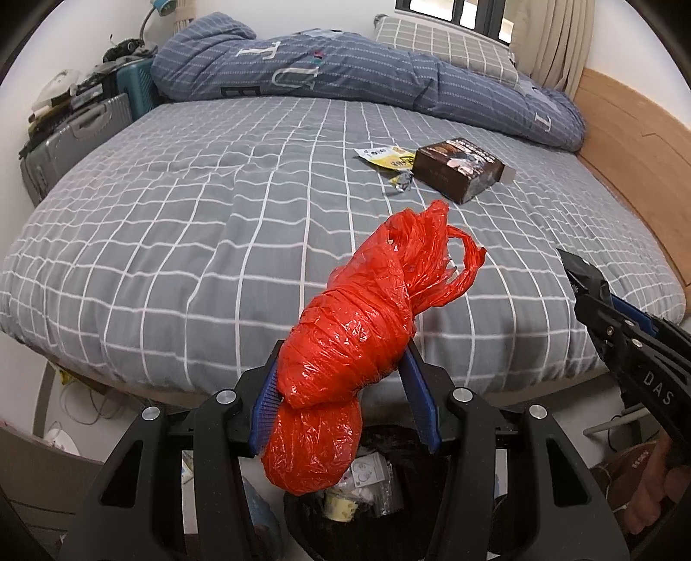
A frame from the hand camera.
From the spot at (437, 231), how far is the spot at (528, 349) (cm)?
roughly 17.0 cm

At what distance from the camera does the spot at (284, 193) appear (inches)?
About 11.1 in.

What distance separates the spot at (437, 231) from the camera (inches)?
5.2 in from the camera.

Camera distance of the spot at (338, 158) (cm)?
Maybe 36.9 cm.

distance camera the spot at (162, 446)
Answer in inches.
Maybe 2.0 in.

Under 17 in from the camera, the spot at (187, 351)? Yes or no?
Yes.

